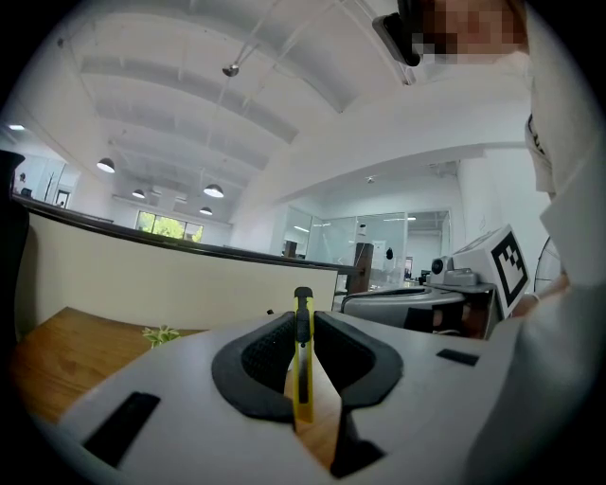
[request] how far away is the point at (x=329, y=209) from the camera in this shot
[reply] About 439.2 cm.
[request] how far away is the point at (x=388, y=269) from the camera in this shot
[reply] About 289.1 cm.
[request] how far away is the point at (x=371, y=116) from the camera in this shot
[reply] About 149.0 cm.
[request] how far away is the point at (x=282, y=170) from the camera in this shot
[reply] About 305.8 cm.
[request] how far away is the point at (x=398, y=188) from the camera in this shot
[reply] About 288.3 cm.
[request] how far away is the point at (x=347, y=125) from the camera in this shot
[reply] About 180.1 cm.
